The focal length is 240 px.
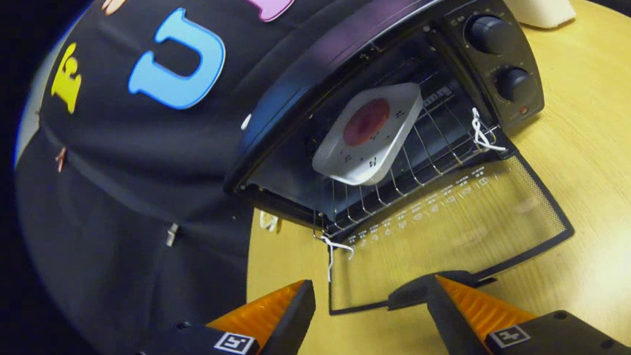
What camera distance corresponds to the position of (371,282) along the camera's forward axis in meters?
0.269

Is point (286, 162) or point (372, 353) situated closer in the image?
point (372, 353)

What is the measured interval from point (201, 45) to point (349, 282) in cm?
76.9

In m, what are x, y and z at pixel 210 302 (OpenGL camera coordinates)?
(-0.424, -0.512, -0.726)

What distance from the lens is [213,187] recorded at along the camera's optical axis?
2.786 feet

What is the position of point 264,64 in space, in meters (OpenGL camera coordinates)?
(-0.165, 0.370, -0.627)

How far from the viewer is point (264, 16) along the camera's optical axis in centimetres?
52.2

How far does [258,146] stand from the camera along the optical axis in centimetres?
21.7

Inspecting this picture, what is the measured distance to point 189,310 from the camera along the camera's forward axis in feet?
2.183

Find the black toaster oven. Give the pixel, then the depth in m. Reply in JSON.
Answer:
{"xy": [364, 49], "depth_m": 0.142}

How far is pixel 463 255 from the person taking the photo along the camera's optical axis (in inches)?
7.68

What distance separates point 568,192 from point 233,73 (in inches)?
31.24

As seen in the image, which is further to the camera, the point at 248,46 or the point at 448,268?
the point at 248,46

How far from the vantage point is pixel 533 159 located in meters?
0.175

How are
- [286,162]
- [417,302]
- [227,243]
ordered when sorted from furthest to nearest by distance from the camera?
[227,243], [286,162], [417,302]

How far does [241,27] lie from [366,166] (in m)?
0.616

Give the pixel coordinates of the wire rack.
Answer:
[423, 153]

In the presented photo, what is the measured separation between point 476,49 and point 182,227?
1.030 meters

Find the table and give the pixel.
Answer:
(630, 153)

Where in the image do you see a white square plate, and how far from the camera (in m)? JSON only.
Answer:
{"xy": [372, 138], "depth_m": 0.281}

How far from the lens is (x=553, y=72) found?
0.175 m
